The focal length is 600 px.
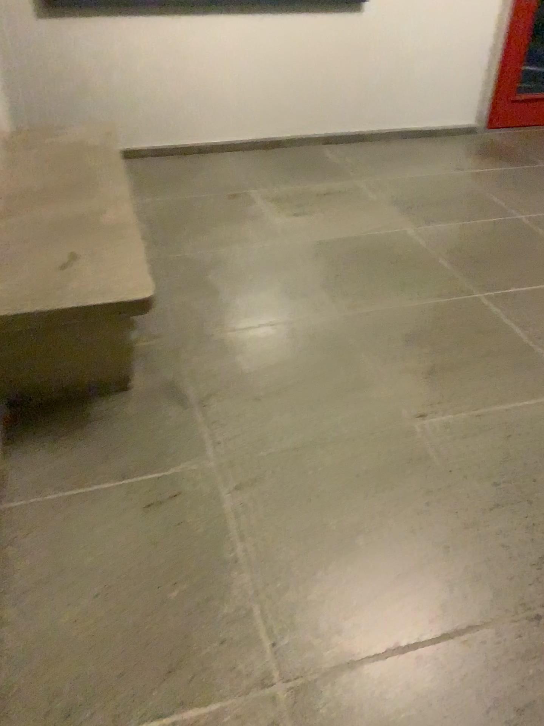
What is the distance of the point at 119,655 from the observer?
4.54 ft

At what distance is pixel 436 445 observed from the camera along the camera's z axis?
1.95m

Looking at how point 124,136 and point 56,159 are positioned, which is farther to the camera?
point 124,136

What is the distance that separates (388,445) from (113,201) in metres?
1.36

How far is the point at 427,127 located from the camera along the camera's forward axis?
14.6ft

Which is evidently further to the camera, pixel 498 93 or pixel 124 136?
pixel 498 93

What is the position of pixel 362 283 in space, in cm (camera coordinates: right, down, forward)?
(42, -33, 277)

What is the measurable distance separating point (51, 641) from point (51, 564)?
21cm

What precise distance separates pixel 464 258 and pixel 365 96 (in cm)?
181

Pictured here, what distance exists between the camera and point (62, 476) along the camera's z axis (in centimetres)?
181

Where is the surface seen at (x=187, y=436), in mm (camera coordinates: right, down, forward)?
(-271, 263, 1953)

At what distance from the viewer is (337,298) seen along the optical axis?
266 cm

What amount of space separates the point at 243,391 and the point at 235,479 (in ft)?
1.33

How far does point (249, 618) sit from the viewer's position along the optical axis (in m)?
1.46

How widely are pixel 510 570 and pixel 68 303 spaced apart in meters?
1.42

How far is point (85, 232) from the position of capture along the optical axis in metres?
2.09

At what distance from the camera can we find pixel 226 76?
386cm

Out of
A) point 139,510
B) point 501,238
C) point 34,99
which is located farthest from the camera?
point 34,99

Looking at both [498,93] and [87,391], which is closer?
[87,391]

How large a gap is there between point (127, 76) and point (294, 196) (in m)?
1.27

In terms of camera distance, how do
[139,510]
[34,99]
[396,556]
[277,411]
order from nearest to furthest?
1. [396,556]
2. [139,510]
3. [277,411]
4. [34,99]

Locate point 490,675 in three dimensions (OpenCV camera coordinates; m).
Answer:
(0.50, 0.72, 1.37)

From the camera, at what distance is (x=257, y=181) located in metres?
3.71
